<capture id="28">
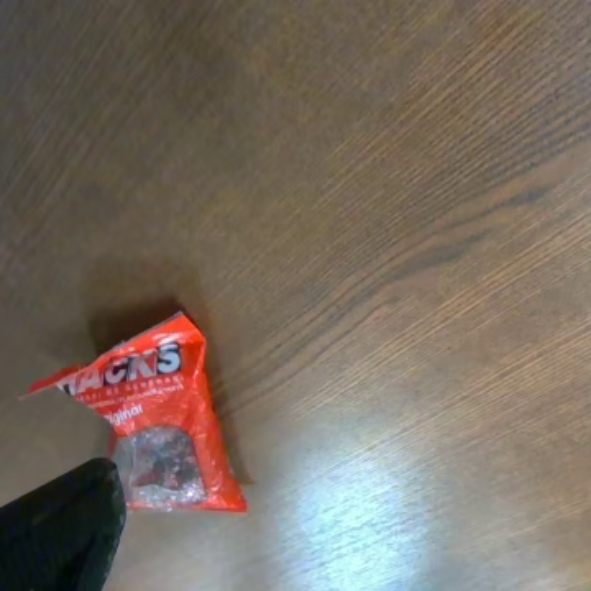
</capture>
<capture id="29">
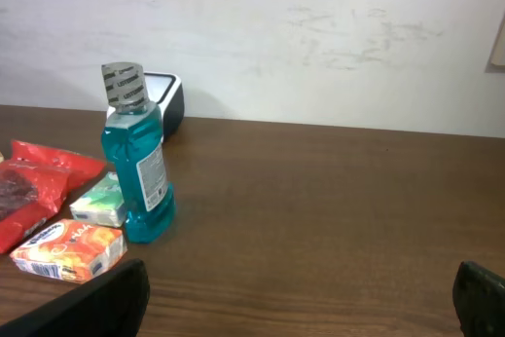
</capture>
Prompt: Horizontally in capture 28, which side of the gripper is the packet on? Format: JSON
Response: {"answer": "left"}

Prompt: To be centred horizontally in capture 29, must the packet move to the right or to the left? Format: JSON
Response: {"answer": "right"}

